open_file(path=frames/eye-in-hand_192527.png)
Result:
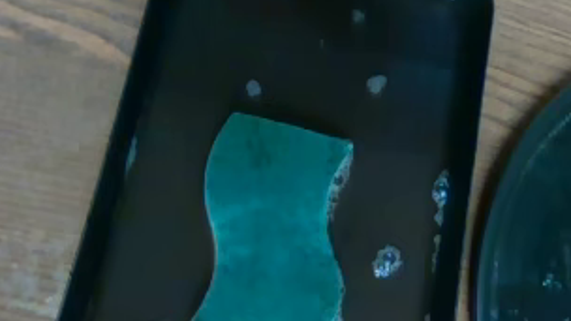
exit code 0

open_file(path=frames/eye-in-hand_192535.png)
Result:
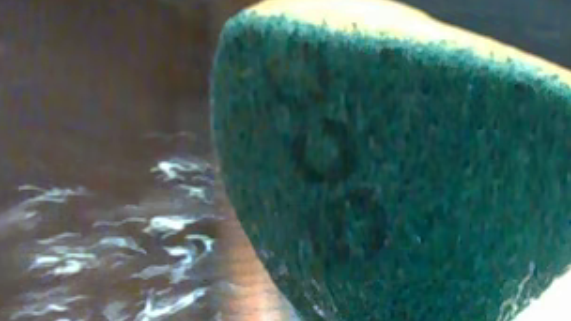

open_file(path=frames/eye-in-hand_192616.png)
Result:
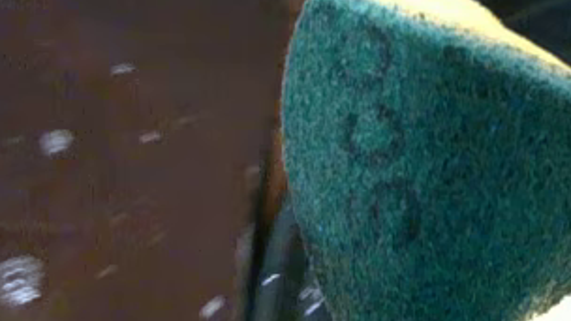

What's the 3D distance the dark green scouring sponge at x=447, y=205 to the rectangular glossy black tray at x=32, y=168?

It comes to 24.3 centimetres.

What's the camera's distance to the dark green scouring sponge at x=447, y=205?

It's roughly 6.8 centimetres from the lens.

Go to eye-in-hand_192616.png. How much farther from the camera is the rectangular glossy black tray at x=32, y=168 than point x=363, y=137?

That's about 20.6 centimetres.

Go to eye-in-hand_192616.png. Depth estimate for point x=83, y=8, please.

Its depth is about 28.3 centimetres.

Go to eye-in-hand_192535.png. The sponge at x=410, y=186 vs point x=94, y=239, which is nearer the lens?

I'd say the sponge at x=410, y=186.

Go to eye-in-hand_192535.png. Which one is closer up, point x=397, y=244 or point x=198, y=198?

The closer one is point x=397, y=244.

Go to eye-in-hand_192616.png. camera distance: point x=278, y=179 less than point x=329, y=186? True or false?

false

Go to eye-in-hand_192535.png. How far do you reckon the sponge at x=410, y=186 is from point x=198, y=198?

That's roughly 15.5 centimetres.

